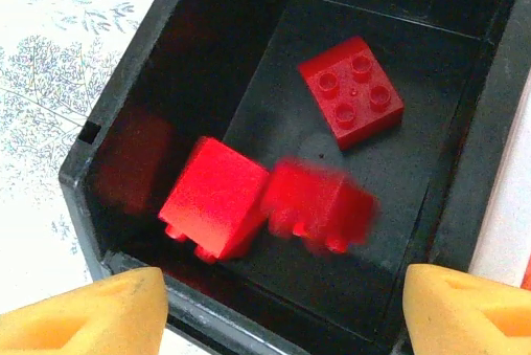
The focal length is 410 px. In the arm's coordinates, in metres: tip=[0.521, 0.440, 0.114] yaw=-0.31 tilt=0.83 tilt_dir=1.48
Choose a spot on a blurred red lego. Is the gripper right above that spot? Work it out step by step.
Blurred red lego: at (319, 204)
Going straight down, the gripper lands at: (331, 285)
Error right in the image ≈ 0.002 m
Error up in the image ≈ 0.027 m
Image right, in the arm's axes = (cos(yaw), sin(yaw)) = (cos(-0.31), sin(-0.31)) = (0.952, -0.305)
Image up, in the arm's axes = (-sin(yaw), cos(yaw)) = (0.305, 0.952)
Move = error right × image right + error up × image up = 0.002 × (0.952, -0.305) + 0.027 × (0.305, 0.952) = (0.010, 0.025) m
New position = tip + move = (0.521, 0.440) + (0.010, 0.025) = (0.531, 0.465) m
Distance to move = √(0.010² + 0.025²) = 0.027 m
Lined up (within 0.02 m)? 0.027 ≥ 0.02, so no
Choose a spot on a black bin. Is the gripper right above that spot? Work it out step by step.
Black bin: at (511, 88)
Going straight down, the gripper lands at: (331, 285)
Error right in the image ≈ 0.060 m
Error up in the image ≈ 0.046 m
Image right, in the arm's axes = (cos(yaw), sin(yaw)) = (cos(-0.31), sin(-0.31)) = (0.952, -0.305)
Image up, in the arm's axes = (-sin(yaw), cos(yaw)) = (0.305, 0.952)
Move = error right × image right + error up × image up = 0.060 × (0.952, -0.305) + 0.046 × (0.305, 0.952) = (0.071, 0.025) m
New position = tip + move = (0.521, 0.440) + (0.071, 0.025) = (0.592, 0.465) m
Distance to move = √(0.071² + 0.025²) = 0.075 m
Lined up (within 0.02 m)? 0.075 ≥ 0.02, so no
